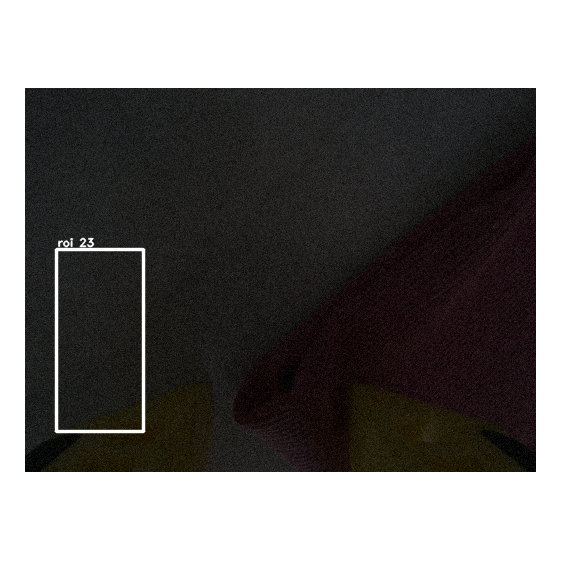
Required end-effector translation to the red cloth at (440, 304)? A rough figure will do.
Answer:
right: 0.04 metres, up: 0.03 metres, forward: 0.01 metres
